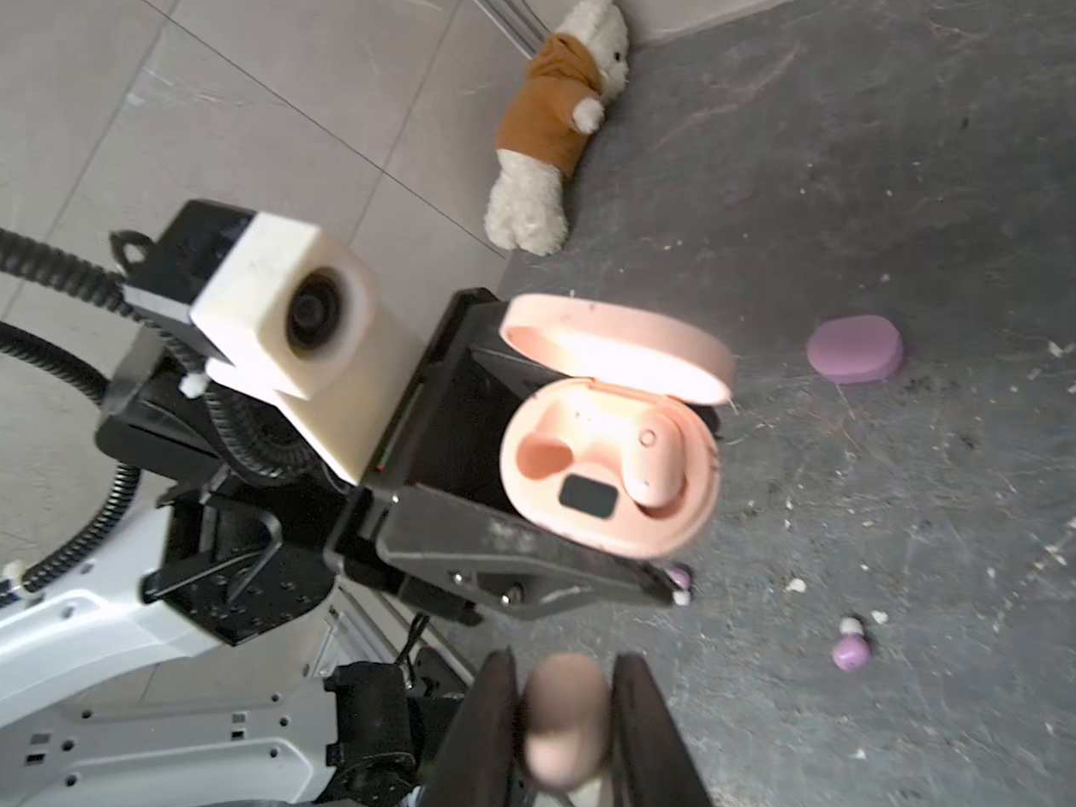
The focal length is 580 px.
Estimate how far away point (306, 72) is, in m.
0.666
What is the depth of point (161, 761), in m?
0.355
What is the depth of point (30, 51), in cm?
51.6
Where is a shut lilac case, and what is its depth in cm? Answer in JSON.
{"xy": [854, 347], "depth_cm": 39.5}
